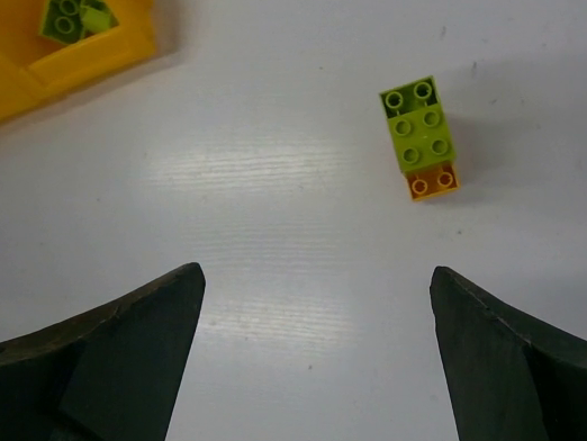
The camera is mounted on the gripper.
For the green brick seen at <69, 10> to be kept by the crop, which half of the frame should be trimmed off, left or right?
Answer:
right
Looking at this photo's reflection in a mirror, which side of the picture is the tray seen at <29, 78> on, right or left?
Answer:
right
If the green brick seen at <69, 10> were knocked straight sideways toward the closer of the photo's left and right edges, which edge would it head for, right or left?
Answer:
left
